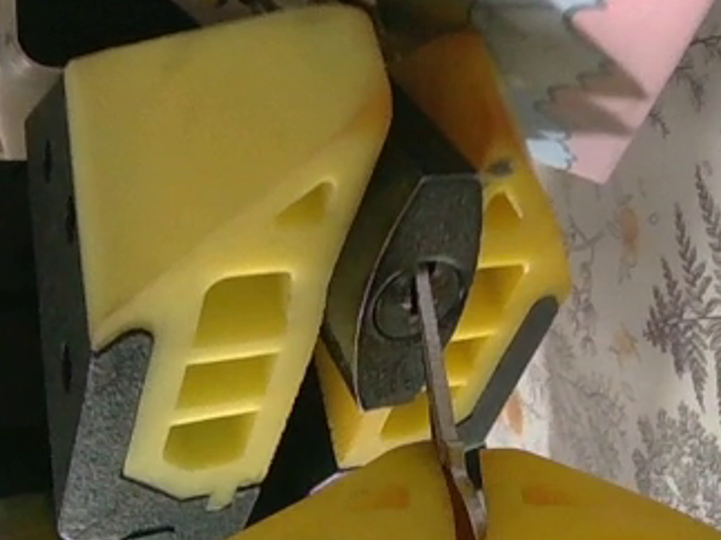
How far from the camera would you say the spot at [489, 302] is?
Roughly 10.9 cm.
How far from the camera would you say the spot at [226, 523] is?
Roughly 12.1 cm.
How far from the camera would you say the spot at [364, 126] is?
Roughly 8.6 cm.
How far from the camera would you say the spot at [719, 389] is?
Roughly 24.5 cm.
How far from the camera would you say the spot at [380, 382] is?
Roughly 10.2 cm.
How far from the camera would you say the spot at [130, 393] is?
Roughly 9.6 cm.
